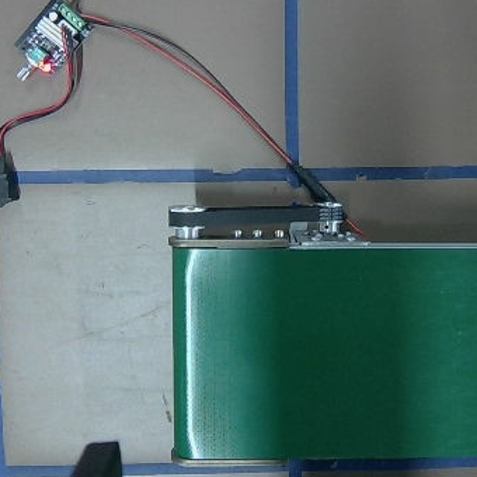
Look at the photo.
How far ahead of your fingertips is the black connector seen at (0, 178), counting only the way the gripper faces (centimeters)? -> 32.8 cm
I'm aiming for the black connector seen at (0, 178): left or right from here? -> left
